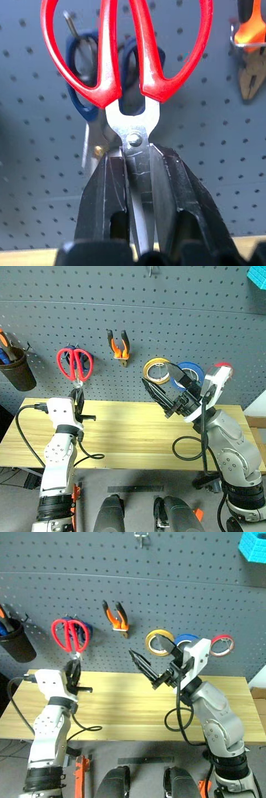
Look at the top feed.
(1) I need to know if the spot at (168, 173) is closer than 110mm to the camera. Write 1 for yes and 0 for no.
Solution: 1
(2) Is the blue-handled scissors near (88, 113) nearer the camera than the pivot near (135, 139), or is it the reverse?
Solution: I'd say the pivot.
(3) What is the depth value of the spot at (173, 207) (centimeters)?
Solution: Roughly 6.7cm.
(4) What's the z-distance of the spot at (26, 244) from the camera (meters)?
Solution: Approximately 0.321m.
